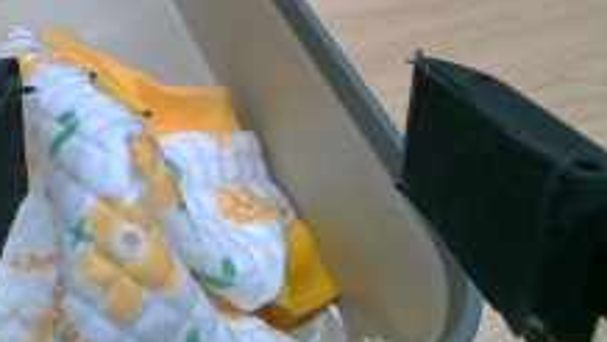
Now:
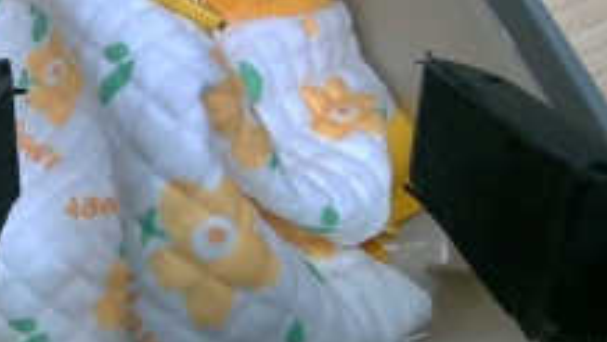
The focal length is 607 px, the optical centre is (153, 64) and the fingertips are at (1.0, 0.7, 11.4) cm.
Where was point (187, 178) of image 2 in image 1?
[111, 194]
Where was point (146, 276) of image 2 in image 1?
[73, 275]
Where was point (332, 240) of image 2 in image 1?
[234, 303]
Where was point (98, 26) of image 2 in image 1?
[54, 104]
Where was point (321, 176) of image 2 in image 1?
[224, 239]
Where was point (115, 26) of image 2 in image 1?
[67, 102]
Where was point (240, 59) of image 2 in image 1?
[166, 156]
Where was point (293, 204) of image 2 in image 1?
[197, 247]
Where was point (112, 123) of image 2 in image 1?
[58, 167]
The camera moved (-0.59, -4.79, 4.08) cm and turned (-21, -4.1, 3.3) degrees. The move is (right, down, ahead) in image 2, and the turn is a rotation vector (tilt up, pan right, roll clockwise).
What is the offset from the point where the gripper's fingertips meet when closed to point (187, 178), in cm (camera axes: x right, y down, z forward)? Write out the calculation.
Match in image 1: (111, 194)
Lens distortion: small
Corrected for the turn = (111, 194) rotated by (21, 4.1, -3.3) degrees = (156, -30)
Parallax in y = -30 - 178 = -208 px
Pixels from centre = -30 - 64 = -94 px
Depth = (focal length * move down - pixels from centre * move ahead) / parallax = (607 * (-4.79) - (-94) * 4.08) / (-208) = (-2907.53 - (-383.52)) / (-208) = -2524.01 / (-208) = 12.1 cm
Right of the camera = (x - centre x) * depth / focal length = (187 - 153) * 12.1 / 607 = 0.7 cm
Down from the camera = (y - centre y) * depth / focal length = (178 - 64) * 12.1 / 607 = 2.3 cm
From the fingertips = (right, down, depth) - fingertips = (0.7, 2.3, 12.1) - (1.0, 0.7, 11.4) = (-0.3, 1.6, 0.7) cm
Would the fingertips close on that exact spot? maybe
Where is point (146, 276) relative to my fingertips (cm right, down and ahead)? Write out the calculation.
Match in image 1: (73, 275)
Lens distortion: small
Corrected for the turn = (73, 275) rotated by (21, 4.1, -3.3) degrees = (126, 47)
Parallax in y = 47 - 276 = -229 px
Pixels from centre = 47 - 64 = -17 px
Depth = (focal length * move down - pixels from centre * move ahead) / parallax = (607 * (-4.79) - (-17) * 4.08) / (-229) = (-2907.53 - (-69.36)) / (-229) = -2838.17 / (-229) = 12.4 cm
Right of the camera = (x - centre x) * depth / focal length = (146 - 153) * 12.4 / 607 = -0.1 cm
Down from the camera = (y - centre y) * depth / focal length = (276 - 64) * 12.4 / 607 = 4.3 cm
From the fingertips = (right, down, depth) - fingertips = (-0.1, 4.3, 12.4) - (1.0, 0.7, 11.4) = (-1.1, 3.6, 1.0) cm
Would the fingertips close on that exact spot? no
